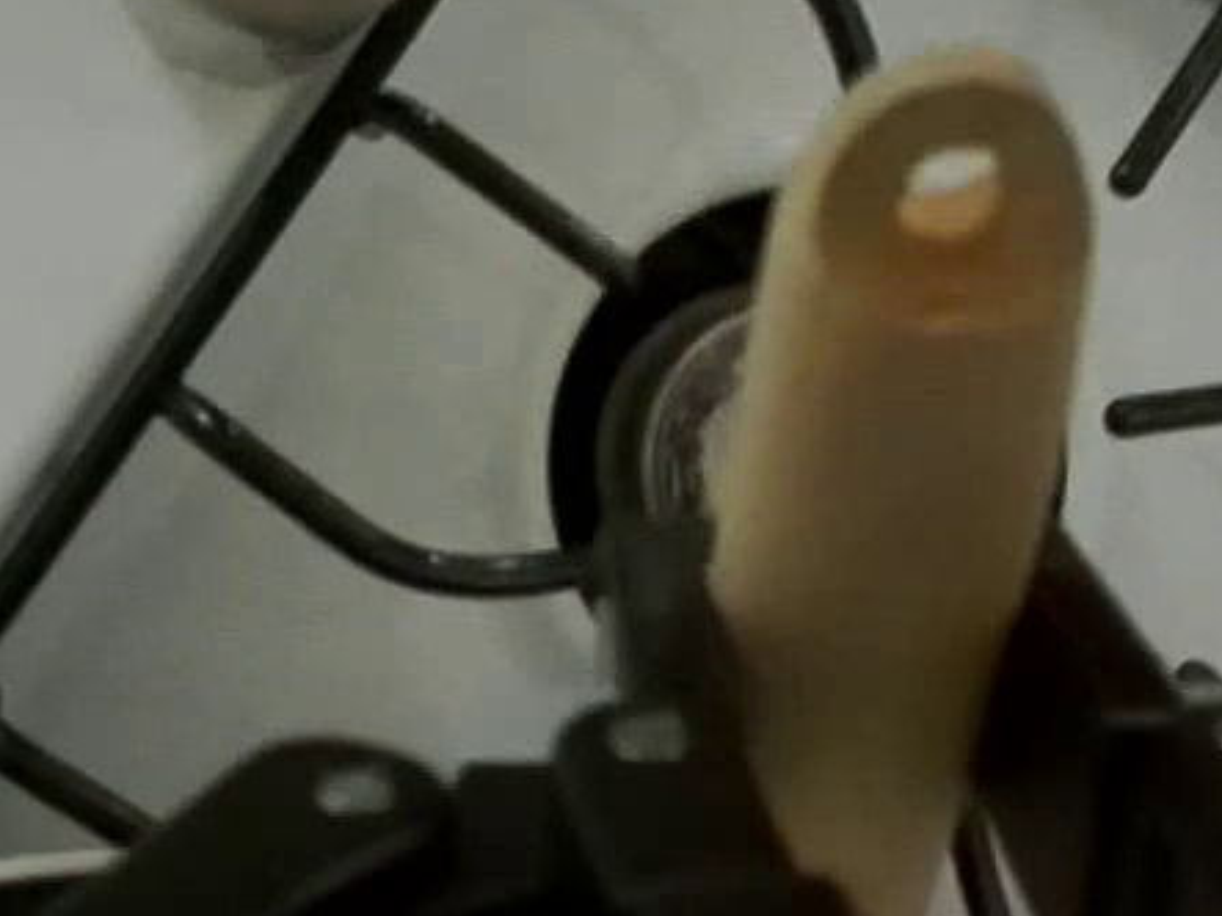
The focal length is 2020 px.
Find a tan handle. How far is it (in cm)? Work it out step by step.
Location: (922, 274)
Edge pixels: (722, 464), (1042, 533)
Span in pixels = √((1042 - 722)² + (533 - 464)²) = 327 px
Actual span ≈ 2.3 cm
Distance from the camera = focal length · actual span / span in pixels = 2020 · 2.3 / 327 = 14.2 cm
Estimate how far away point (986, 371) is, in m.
0.134
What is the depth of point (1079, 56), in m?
0.371
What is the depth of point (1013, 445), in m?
0.138
